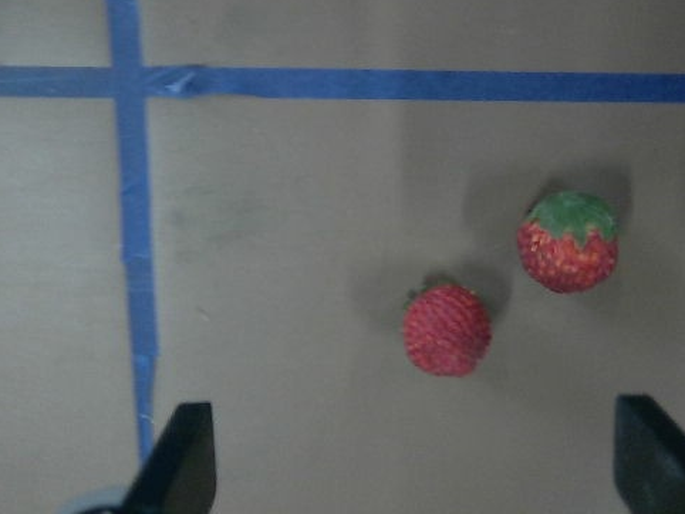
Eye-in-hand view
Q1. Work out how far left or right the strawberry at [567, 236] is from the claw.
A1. right by 2.1 in

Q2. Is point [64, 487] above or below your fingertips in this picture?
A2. below

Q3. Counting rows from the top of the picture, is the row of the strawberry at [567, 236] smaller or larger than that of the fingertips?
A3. smaller

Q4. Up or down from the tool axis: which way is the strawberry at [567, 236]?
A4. up

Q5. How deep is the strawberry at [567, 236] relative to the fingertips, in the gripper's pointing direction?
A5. about 2.0 in

